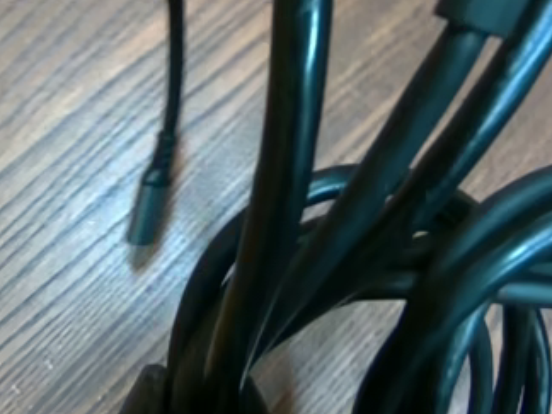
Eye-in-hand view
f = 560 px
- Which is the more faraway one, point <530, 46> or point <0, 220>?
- point <0, 220>
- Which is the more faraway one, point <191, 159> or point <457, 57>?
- point <191, 159>
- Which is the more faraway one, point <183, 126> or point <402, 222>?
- point <183, 126>
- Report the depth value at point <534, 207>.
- approximately 0.082 metres
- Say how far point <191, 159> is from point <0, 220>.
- approximately 0.070 metres
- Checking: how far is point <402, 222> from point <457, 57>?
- approximately 0.026 metres
